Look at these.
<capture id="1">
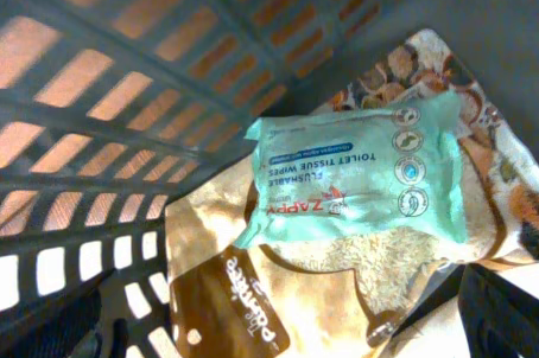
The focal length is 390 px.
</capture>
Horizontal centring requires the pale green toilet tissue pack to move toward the left.
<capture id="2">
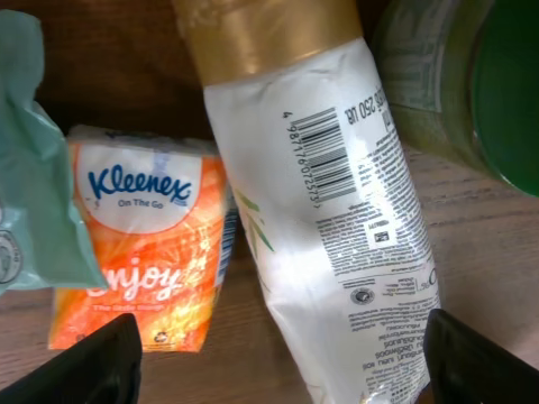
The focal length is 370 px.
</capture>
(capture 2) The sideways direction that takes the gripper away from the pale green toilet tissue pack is right.
